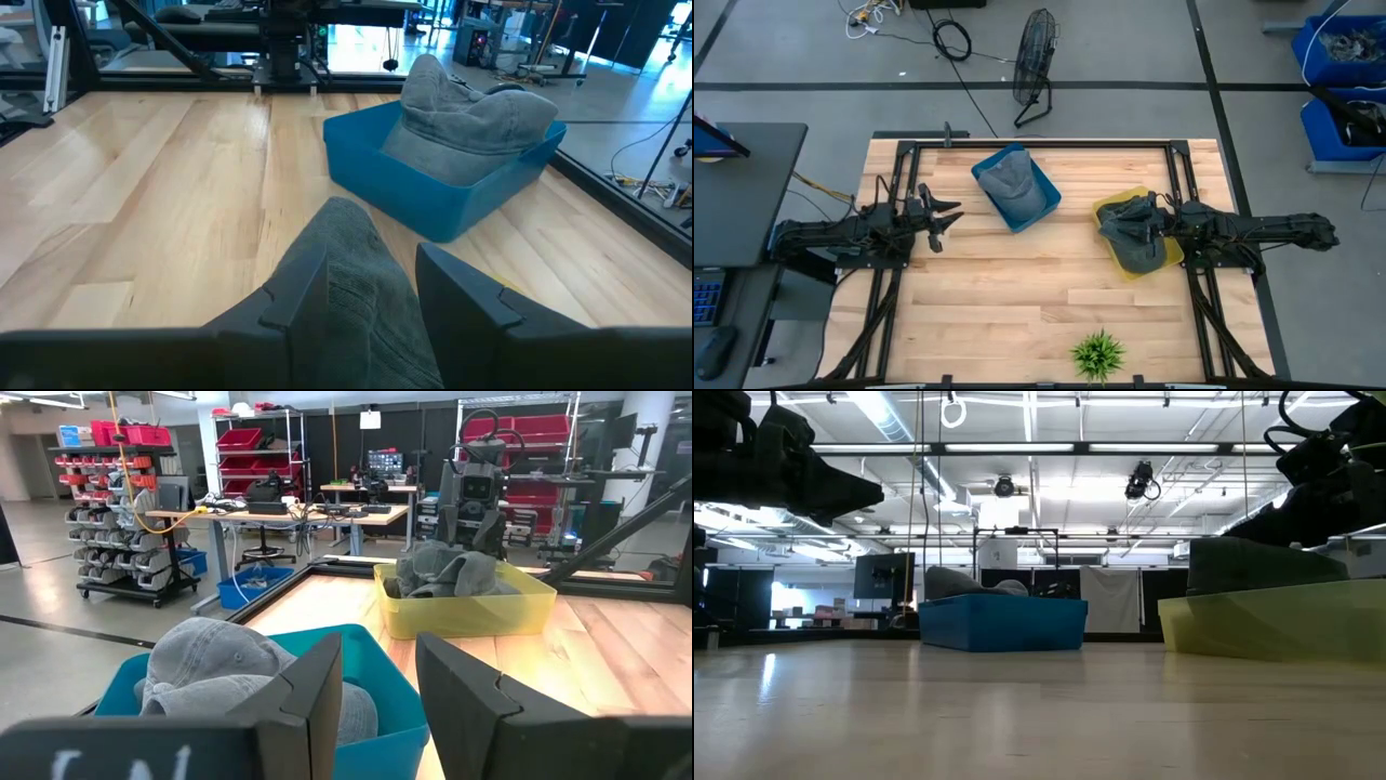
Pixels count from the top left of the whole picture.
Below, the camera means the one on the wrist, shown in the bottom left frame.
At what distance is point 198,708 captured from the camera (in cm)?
20.5

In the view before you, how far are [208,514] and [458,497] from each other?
231.2cm

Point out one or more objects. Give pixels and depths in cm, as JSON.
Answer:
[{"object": "blue bin", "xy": [372, 660], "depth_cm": 38.6}]

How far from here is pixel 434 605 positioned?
46.3 cm

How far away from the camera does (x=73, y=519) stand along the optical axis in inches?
120.02

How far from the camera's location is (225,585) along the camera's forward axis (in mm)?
3150

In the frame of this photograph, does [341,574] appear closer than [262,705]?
No

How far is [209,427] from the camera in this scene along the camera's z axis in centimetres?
489.4

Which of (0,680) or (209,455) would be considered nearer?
(0,680)

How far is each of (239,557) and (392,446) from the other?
2395mm

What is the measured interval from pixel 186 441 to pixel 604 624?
224.66 inches

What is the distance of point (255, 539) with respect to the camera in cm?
479.1

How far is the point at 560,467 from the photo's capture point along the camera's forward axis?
13.083 feet

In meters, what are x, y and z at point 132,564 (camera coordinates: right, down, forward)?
(-1.897, -0.221, 3.041)

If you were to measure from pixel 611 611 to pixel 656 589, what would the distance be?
142 mm

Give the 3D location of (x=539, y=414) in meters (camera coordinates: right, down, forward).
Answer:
(2.169, -1.993, 3.936)

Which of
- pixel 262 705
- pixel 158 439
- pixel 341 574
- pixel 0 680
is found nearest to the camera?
pixel 262 705

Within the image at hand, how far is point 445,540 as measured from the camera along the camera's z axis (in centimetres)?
55.2
